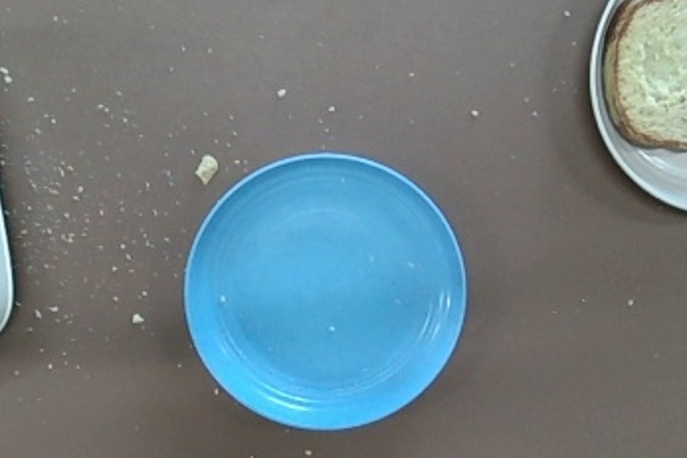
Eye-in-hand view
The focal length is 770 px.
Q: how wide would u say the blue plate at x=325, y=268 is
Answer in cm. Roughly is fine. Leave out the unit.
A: 20
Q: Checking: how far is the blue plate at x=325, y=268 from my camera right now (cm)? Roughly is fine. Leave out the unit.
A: 55
